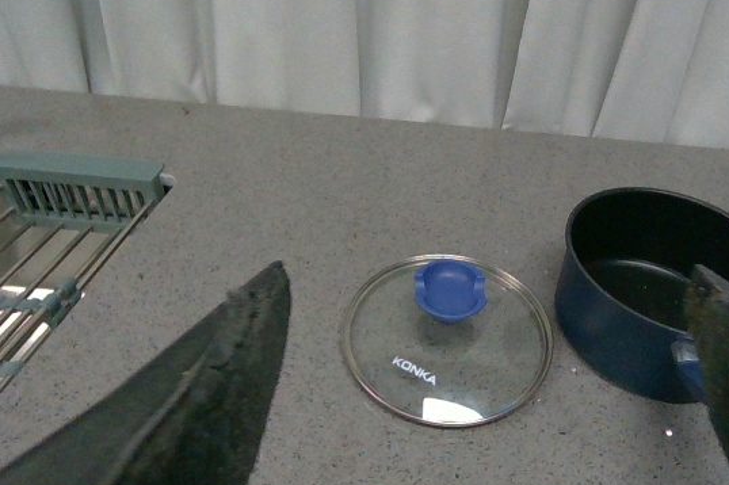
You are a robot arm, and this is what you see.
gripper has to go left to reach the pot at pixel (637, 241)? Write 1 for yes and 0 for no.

0

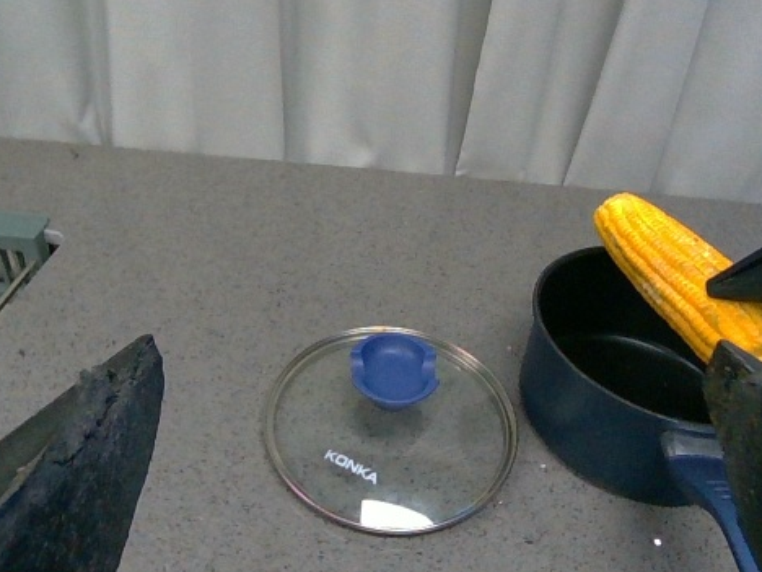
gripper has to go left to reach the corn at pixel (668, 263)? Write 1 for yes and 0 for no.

0

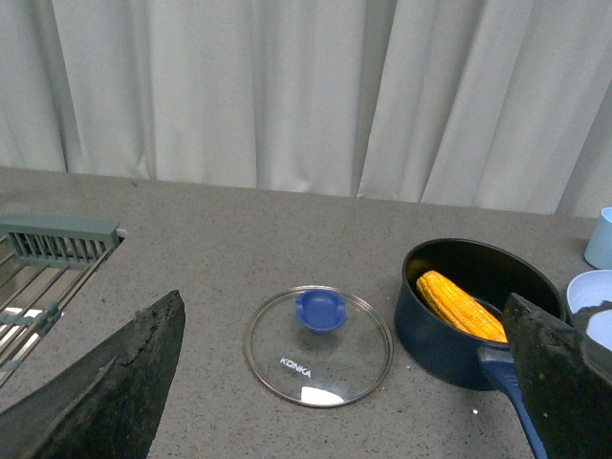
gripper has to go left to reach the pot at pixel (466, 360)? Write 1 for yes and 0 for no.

0

